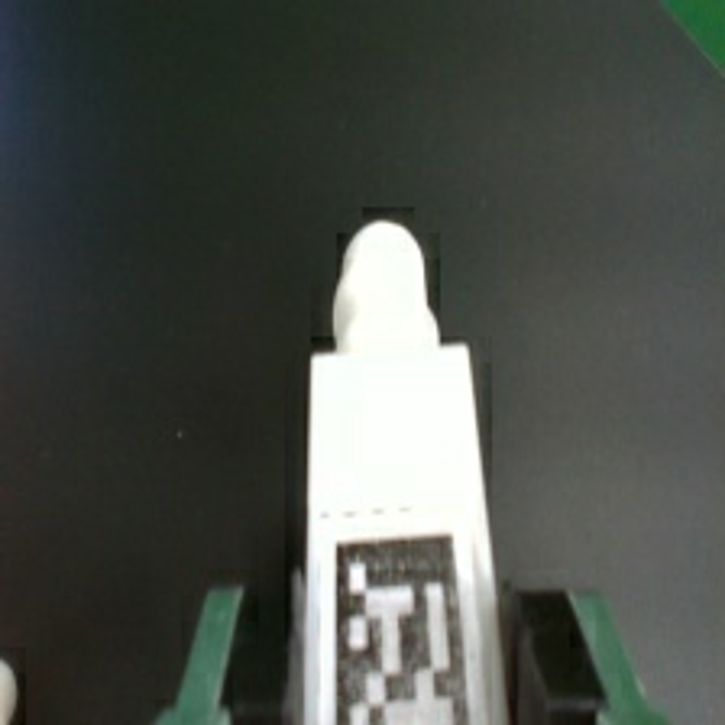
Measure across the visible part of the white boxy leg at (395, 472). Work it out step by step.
Real span ≈ 2.5 cm
Edge pixels: (309, 472), (480, 472)
Span in the image = 480 - 309 = 171 px
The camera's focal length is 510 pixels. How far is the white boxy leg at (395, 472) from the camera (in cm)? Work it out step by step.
Distance = focal length × real span / span in the image = 510 × 2.5 / 171 = 7.5 cm
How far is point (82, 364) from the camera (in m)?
0.136
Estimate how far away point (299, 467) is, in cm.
12.3
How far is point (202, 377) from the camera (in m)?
0.134
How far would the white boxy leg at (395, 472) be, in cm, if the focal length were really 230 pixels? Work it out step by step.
Distance = focal length × real span / span in the image = 230 × 2.5 / 171 = 3.4 cm
